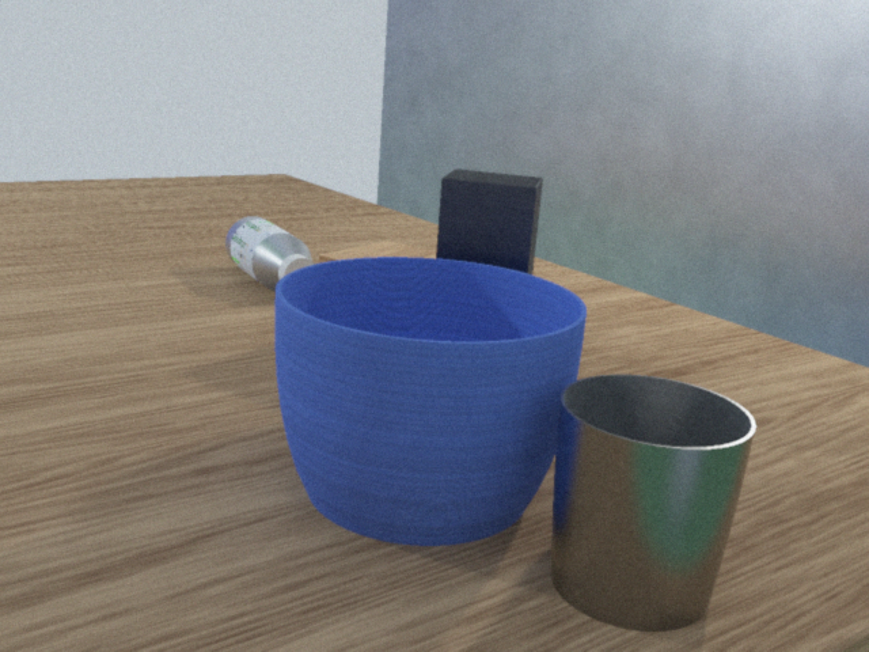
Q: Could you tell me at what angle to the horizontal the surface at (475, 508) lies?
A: Approximately 72°
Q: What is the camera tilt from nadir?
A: Approximately 73°
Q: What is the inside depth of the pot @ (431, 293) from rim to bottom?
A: Approximately 10.0 centimetres
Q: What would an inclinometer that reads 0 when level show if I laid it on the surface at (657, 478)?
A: Approximately 88°
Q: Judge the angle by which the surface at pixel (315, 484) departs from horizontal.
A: Approximately 71°
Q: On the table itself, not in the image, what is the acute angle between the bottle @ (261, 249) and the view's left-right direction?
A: Approximately 60°
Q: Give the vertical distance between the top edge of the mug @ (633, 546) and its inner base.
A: Approximately 7.5 centimetres
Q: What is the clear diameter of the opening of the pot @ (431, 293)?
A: Approximately 14.4 centimetres
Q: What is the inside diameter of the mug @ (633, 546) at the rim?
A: Approximately 7.6 centimetres
